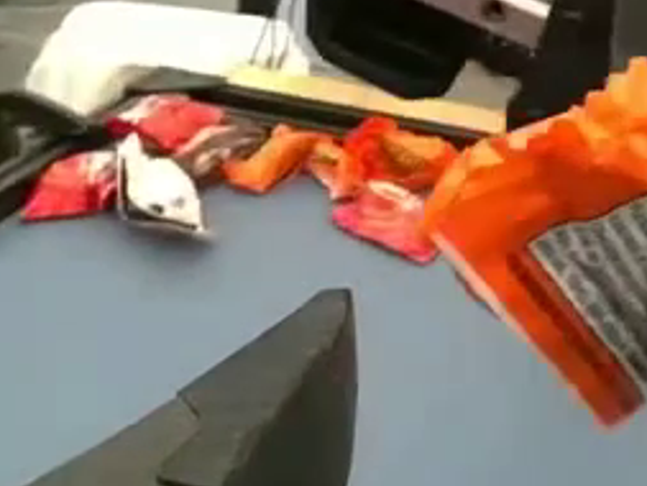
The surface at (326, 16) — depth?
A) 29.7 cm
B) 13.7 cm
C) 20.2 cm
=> C
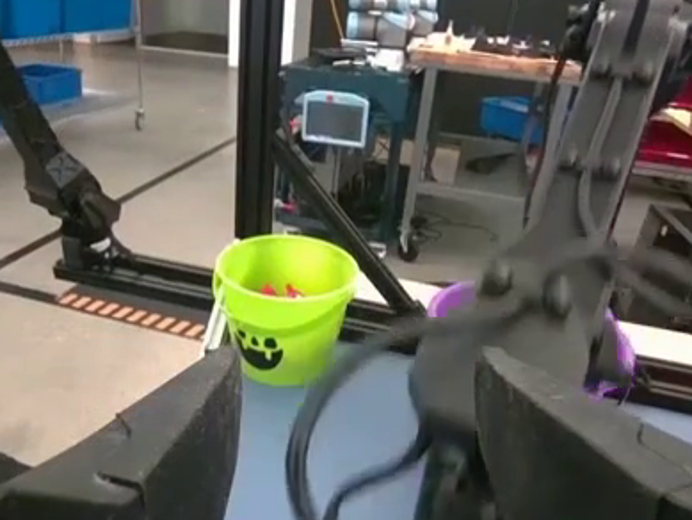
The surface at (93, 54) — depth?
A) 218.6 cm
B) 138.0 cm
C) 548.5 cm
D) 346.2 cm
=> C
